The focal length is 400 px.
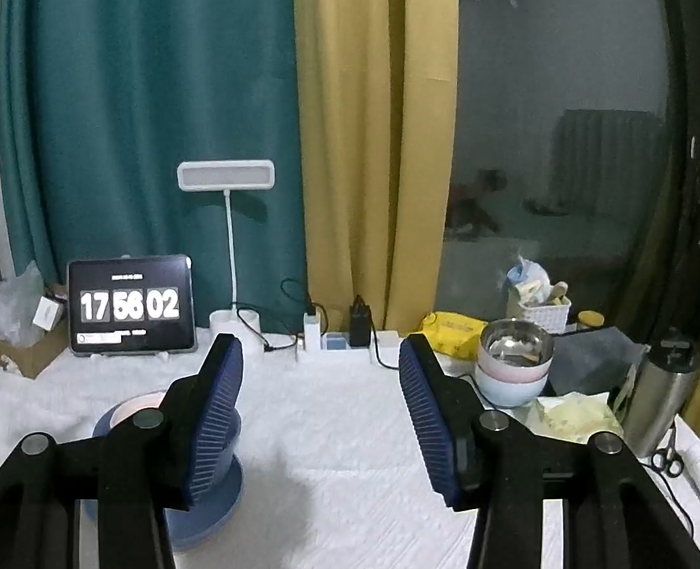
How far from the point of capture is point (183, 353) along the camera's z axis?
0.672 m

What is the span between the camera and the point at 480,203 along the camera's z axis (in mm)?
889

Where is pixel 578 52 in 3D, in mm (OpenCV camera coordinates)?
(628, -587, 800)

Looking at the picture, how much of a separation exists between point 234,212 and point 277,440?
394 millimetres

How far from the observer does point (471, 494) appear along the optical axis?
69mm

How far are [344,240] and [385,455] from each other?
1.119 feet

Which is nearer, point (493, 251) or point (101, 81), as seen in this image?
point (101, 81)

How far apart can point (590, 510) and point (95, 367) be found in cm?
72.6

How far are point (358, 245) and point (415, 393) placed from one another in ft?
1.961

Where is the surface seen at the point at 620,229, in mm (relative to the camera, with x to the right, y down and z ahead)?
(886, -148, 1075)

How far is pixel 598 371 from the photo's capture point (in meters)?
0.524

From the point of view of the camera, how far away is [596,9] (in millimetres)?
757

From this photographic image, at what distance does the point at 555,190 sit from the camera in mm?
939

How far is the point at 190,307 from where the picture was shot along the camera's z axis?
2.221 ft

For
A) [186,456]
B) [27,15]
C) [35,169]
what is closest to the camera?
[186,456]

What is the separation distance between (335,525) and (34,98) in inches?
32.80

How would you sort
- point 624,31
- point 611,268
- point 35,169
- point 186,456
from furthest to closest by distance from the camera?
point 611,268
point 624,31
point 35,169
point 186,456

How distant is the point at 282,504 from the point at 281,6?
0.723 meters

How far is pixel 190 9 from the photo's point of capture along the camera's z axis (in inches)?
19.52

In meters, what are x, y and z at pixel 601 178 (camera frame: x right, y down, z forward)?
(0.749, -0.285, 0.976)

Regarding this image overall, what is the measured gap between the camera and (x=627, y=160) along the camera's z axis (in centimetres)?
97.9

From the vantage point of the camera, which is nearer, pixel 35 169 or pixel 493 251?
pixel 35 169

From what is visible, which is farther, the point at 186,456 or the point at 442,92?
the point at 442,92
